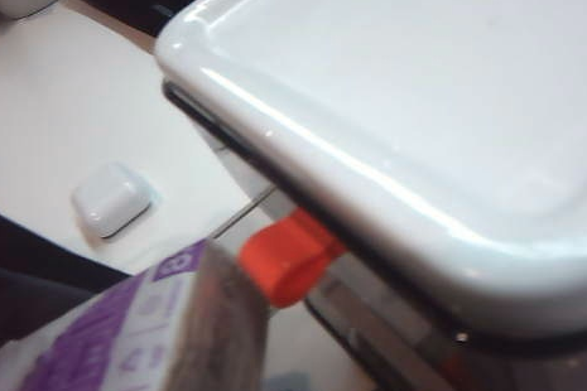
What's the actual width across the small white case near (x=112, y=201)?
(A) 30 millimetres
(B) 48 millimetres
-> B
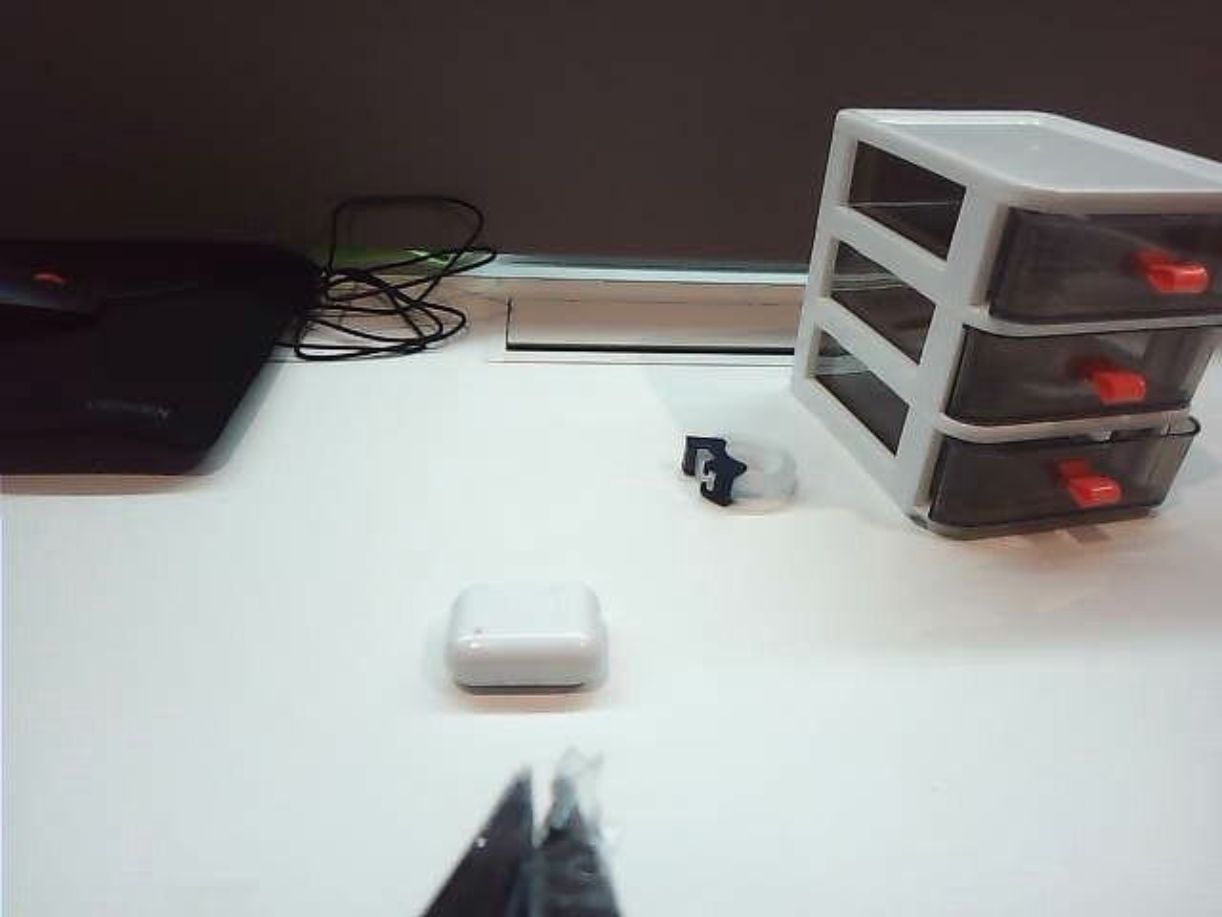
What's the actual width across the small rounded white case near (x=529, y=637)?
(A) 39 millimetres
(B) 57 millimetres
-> A
